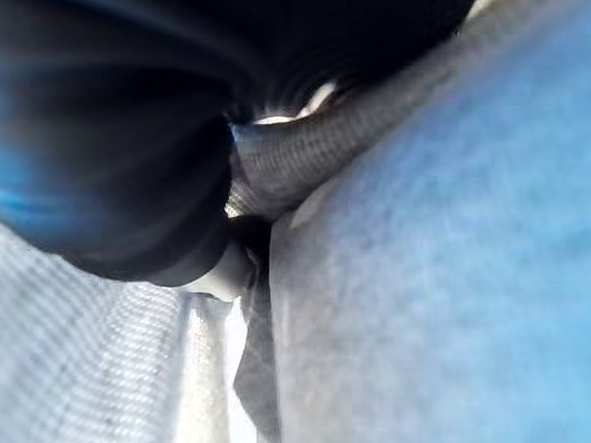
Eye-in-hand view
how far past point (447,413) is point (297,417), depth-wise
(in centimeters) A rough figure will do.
2cm
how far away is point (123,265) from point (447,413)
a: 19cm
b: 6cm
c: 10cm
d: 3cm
b
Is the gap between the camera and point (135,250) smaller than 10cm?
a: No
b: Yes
b
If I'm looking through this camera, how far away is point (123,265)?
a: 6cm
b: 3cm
a
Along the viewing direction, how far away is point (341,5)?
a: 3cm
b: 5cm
b
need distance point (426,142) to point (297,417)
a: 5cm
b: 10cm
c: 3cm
a
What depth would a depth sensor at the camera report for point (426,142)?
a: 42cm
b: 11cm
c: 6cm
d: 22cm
c
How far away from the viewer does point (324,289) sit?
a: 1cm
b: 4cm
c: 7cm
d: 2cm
c
